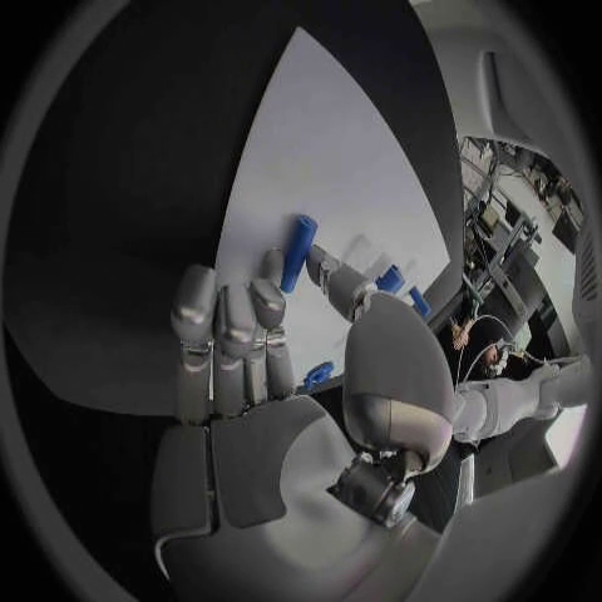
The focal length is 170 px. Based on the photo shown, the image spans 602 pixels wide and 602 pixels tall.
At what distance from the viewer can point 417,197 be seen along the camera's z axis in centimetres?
12.9

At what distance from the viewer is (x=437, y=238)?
0.188m

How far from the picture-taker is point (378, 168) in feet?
0.333

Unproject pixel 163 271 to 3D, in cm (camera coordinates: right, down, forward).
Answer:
(-10.1, -1.7, 10.3)

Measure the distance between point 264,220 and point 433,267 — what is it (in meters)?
0.301

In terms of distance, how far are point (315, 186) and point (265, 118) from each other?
0.152 ft

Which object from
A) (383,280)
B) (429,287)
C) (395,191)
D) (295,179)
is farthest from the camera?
(429,287)

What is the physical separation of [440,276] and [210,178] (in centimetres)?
43.5

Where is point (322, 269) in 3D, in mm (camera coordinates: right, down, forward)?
(16, -15, 103)

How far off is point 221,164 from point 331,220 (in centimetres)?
8.3

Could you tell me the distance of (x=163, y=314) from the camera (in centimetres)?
12.6

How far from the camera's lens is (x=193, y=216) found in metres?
0.090

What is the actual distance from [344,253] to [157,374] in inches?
10.57

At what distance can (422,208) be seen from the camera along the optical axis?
14.1 centimetres

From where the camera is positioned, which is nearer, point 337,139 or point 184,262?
point 337,139

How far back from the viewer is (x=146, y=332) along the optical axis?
13.0 cm

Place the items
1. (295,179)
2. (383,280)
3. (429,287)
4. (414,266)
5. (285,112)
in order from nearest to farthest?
1. (285,112)
2. (295,179)
3. (383,280)
4. (414,266)
5. (429,287)

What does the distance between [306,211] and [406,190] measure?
9.9 cm

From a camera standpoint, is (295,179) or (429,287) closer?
(295,179)

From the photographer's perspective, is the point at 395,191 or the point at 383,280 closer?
the point at 395,191

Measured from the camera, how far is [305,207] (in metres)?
0.108

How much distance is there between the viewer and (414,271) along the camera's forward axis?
213mm

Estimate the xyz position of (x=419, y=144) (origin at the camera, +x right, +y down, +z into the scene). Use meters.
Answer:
(0.103, -0.104, 0.094)
